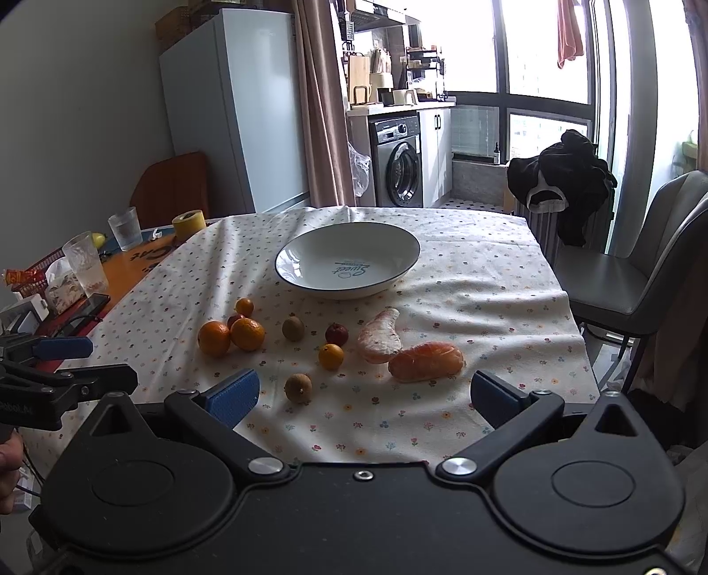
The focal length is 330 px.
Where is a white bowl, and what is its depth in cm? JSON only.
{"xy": [352, 260], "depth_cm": 51.4}
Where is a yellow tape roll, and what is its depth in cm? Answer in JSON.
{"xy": [190, 222], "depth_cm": 69.3}
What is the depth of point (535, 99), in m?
2.16
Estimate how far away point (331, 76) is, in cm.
127.1
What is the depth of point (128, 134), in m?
1.10
